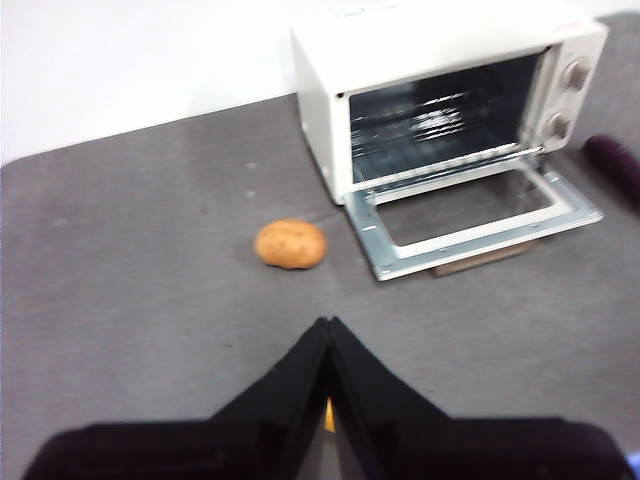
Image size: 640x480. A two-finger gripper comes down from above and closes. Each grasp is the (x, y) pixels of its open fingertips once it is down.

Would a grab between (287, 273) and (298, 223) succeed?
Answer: Yes

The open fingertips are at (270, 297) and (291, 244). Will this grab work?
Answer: No

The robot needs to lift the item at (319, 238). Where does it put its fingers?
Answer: [[306, 274], [316, 225]]

